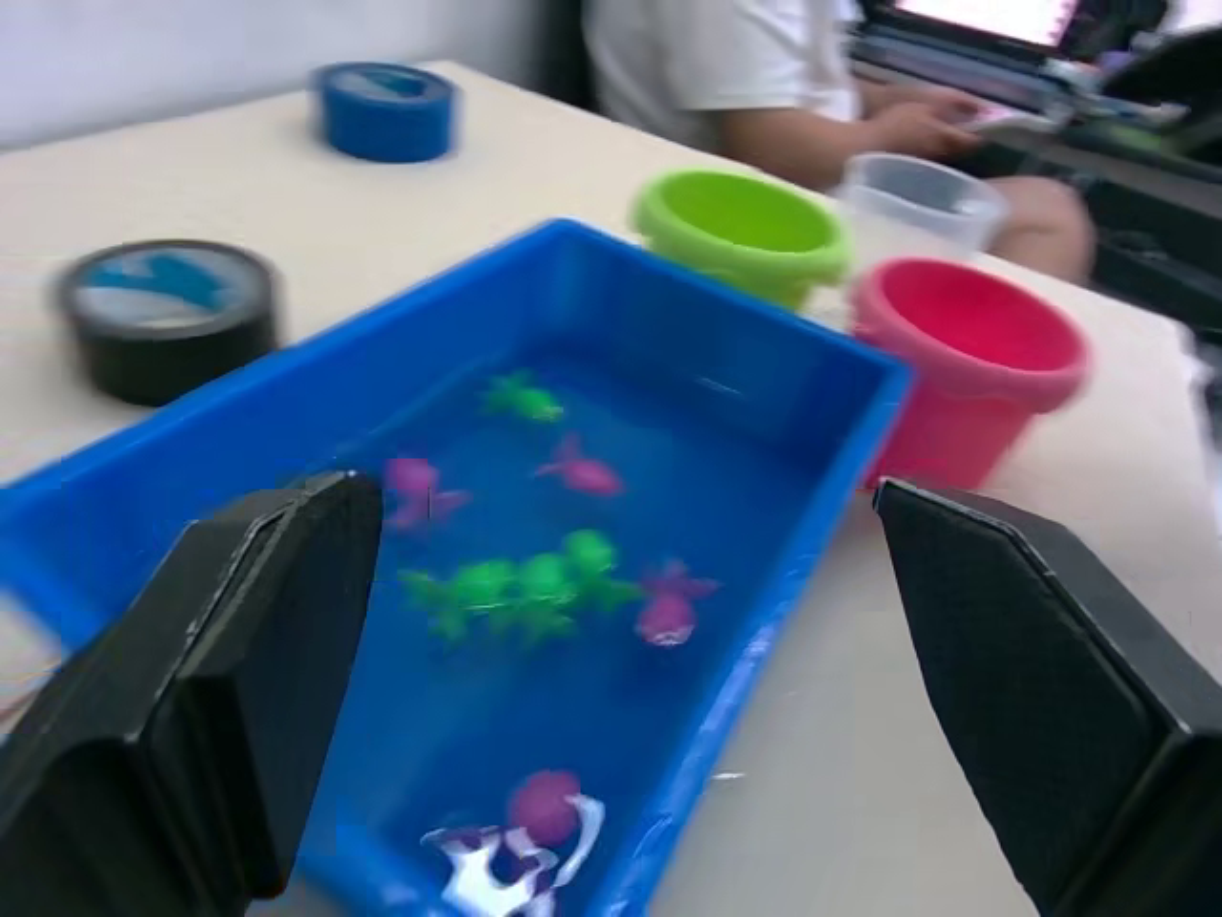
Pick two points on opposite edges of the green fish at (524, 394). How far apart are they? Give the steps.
True span ≈ 3.4 cm
Edge pixels: (491, 387), (556, 402)
Apparent span = √((556 - 491)² + (402 - 387)²) = 67 px
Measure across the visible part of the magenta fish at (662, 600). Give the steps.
True span ≈ 2.2 cm
Edge pixels: (644, 590), (693, 619)
Apparent span = √((693 - 644)² + (619 - 590)²) = 57 px
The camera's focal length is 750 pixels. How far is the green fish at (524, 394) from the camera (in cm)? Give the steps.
Depth = focal length × true span / apparent span = 750 × 3.4 / 67 = 38.1 cm
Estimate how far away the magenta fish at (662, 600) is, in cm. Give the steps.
Depth = focal length × true span / apparent span = 750 × 2.2 / 57 = 28.9 cm
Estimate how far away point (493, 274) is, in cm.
35.8
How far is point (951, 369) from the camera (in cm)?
33.2
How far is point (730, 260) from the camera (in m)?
0.378
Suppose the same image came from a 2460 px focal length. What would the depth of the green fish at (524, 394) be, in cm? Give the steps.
Depth = focal length × true span / apparent span = 2460 × 3.4 / 67 = 124.8 cm
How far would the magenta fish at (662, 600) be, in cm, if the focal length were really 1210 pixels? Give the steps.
Depth = focal length × true span / apparent span = 1210 × 2.2 / 57 = 46.7 cm
